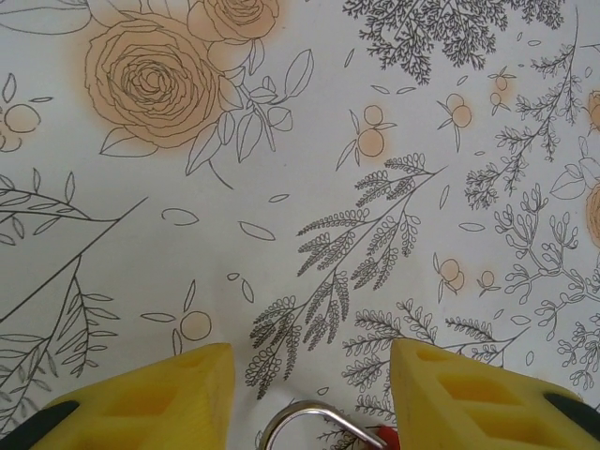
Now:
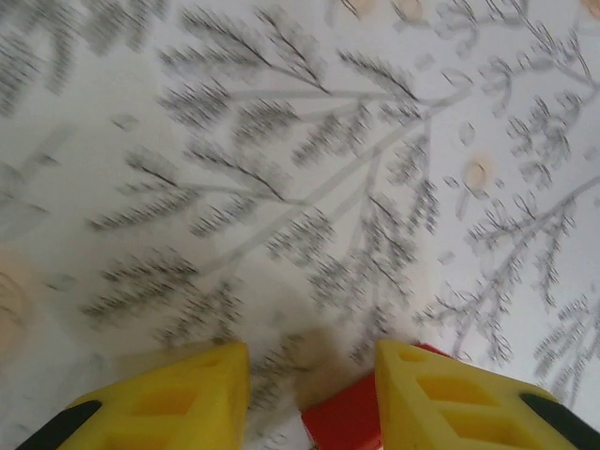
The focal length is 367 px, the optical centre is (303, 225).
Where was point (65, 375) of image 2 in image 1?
out of view
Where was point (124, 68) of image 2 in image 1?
[324, 357]
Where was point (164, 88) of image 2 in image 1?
[345, 365]
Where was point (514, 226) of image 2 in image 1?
hidden
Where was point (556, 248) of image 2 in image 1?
out of view
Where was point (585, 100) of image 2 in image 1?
out of view
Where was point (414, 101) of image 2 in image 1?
[493, 342]
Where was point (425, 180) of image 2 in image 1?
hidden
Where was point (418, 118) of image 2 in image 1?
[496, 353]
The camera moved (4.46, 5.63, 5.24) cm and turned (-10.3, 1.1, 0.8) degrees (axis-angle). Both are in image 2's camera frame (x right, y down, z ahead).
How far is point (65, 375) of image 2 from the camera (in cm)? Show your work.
In image 1: out of view, so can't triangulate
Depth ~ 8.0 cm
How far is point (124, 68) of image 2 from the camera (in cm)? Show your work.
In image 1: (324, 357)
Lens distortion: small
Corrected for the turn = (324, 357) rotated by (10.3, -1.1, -0.8) degrees = (317, 286)
Parallax in y = 286 - 68 = 218 px
Pixels from centre = 286 - 225 = 61 px
Depth = (focal length * move down - pixels from centre * move ahead) / parallax = (367 * 5.63 - 61 * 5.24) / 218 = (2066.21 - 319.64) / 218 = 1746.57 / 218 = 8.0 cm
